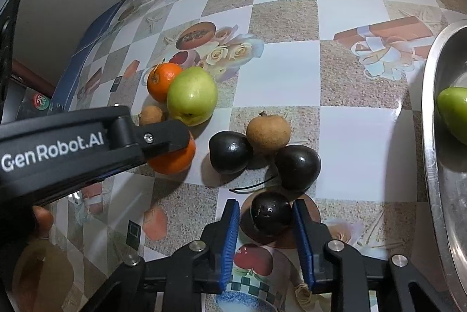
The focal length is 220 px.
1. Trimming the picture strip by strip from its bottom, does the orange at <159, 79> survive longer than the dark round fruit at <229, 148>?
yes
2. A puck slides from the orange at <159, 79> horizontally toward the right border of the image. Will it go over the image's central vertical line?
yes
